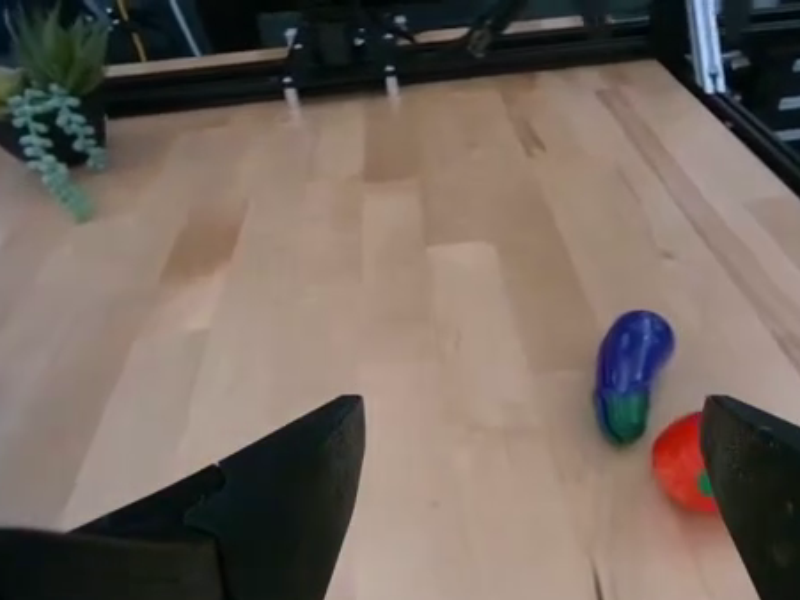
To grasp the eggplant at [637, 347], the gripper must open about 2.9 centimeters.
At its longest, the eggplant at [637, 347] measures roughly 7.0 centimeters.
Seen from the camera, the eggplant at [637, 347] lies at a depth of 28.7 centimeters.
